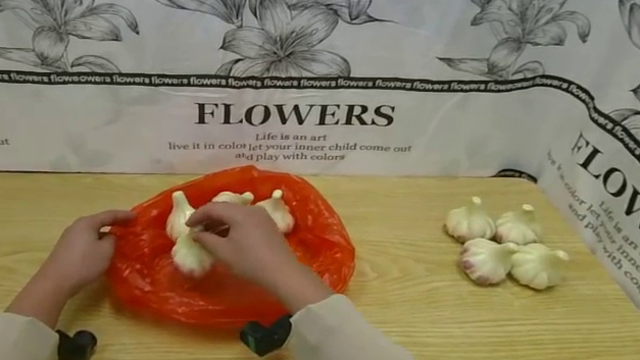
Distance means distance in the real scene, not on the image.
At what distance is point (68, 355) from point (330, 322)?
0.285 meters

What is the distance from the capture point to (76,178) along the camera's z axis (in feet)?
2.409

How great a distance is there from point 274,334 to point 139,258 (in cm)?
20.0

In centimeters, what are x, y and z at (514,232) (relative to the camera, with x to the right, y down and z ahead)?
(25.6, 7.4, 72.4)

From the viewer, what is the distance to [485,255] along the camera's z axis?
665 mm

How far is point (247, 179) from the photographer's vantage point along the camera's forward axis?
2.279 feet

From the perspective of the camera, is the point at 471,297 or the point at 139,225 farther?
the point at 471,297

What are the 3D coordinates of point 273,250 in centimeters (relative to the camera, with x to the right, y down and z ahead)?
(-4.7, 7.5, 49.3)

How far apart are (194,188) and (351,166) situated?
271 mm

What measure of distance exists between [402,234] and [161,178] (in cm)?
37.3

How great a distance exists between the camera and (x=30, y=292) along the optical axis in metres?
0.459

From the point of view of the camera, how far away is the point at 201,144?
0.740 metres

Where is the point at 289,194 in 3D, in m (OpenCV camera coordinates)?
(-0.043, 0.022, 0.690)

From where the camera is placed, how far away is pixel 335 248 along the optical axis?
63.6 cm

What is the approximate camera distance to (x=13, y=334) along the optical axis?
1.376ft

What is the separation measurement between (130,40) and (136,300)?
0.359 meters

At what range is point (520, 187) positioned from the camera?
2.844ft

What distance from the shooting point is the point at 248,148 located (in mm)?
758

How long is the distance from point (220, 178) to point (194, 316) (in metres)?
0.220
